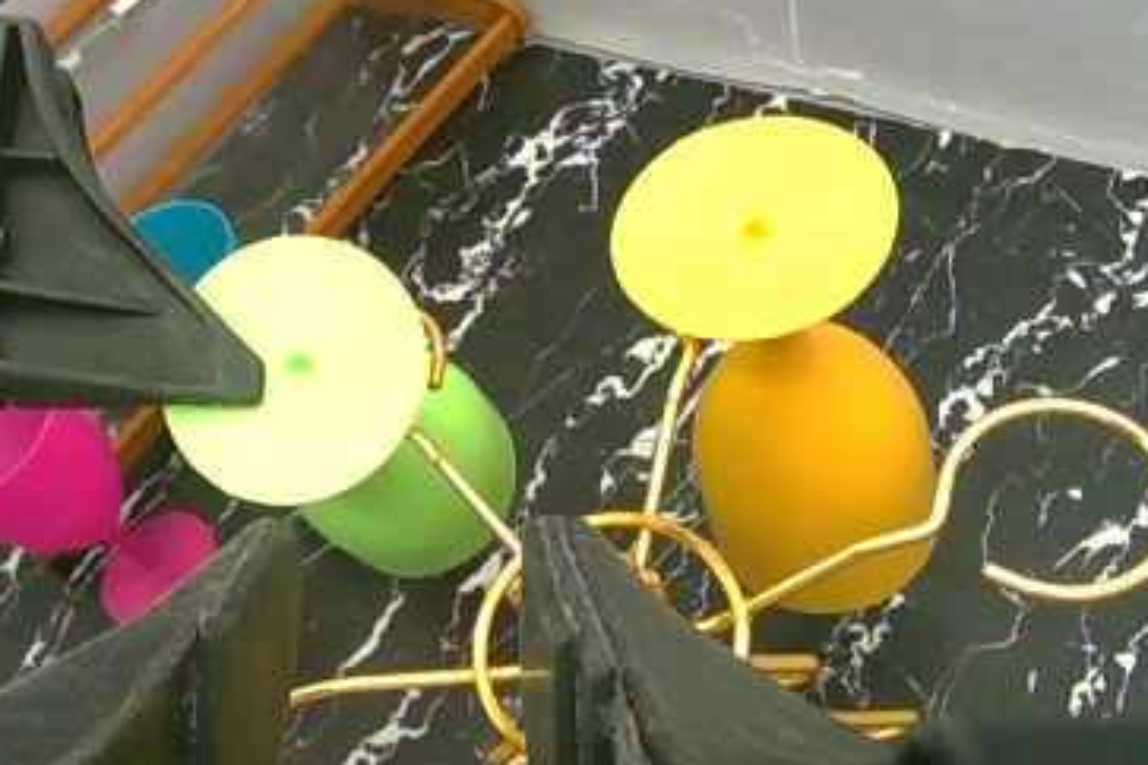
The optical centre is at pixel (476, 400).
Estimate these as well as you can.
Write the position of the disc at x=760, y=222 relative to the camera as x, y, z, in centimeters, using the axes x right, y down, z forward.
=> (7.4, -4.6, 32.5)
